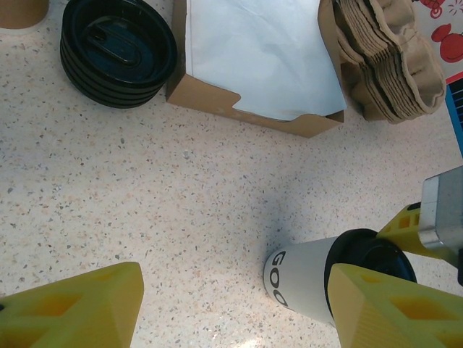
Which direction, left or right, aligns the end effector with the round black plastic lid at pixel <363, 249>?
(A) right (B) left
(A)
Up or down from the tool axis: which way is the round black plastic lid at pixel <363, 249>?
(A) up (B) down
(B)
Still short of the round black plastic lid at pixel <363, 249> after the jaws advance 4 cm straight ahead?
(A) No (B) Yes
(B)
